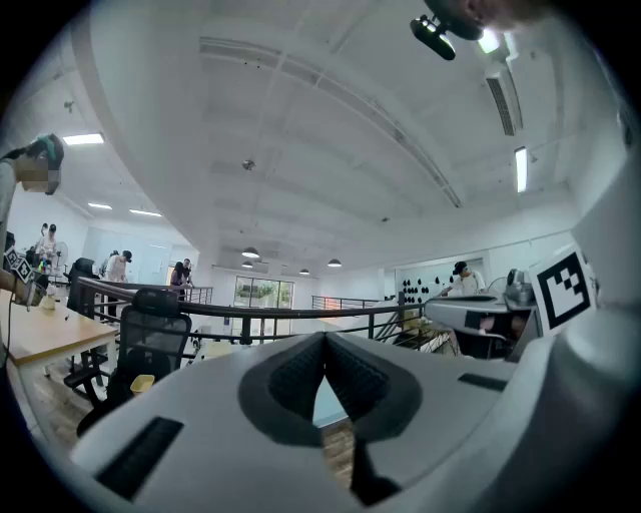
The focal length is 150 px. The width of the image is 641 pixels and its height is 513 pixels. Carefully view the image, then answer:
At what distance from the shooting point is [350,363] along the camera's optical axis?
0.07 meters

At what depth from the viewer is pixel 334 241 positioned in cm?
634.2

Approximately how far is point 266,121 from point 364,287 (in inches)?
223.67

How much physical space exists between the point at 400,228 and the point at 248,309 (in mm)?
4815

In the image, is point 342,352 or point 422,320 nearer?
point 342,352

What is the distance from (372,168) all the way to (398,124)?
3.864 ft

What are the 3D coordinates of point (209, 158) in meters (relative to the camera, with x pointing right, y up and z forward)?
(-2.354, 2.086, 2.423)

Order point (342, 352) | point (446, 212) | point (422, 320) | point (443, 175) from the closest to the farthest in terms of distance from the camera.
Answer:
point (342, 352)
point (422, 320)
point (443, 175)
point (446, 212)

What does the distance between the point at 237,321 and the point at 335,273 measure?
4.98m

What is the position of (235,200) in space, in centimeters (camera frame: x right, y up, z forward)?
(-246.7, 163.1, 388.3)

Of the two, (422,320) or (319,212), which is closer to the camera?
(422,320)

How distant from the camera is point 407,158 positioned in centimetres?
232.8

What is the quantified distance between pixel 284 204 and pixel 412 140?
11.297 ft

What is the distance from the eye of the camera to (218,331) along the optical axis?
17.393 feet

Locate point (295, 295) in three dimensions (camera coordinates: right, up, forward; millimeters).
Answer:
(-1250, -1907, 7334)

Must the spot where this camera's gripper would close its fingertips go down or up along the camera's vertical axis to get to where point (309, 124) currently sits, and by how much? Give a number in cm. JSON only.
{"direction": "up", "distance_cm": 218.1}

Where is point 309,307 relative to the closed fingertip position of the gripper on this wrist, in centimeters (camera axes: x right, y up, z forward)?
(-57.6, -254.1, 743.0)

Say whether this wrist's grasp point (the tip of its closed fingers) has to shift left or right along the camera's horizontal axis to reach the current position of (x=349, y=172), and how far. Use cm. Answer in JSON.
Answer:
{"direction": "right", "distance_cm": 59.6}

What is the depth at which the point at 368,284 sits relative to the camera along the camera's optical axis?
5.51 meters

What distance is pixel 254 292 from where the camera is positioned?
6.65 meters

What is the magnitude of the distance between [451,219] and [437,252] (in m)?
0.96

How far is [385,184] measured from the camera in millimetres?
3163

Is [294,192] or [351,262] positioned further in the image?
[351,262]

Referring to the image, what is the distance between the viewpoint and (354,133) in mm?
2052

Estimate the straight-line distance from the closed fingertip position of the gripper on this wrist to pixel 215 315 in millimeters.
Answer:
1207

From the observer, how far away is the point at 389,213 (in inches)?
168.01

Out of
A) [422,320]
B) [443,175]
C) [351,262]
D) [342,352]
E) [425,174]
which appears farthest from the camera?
[351,262]
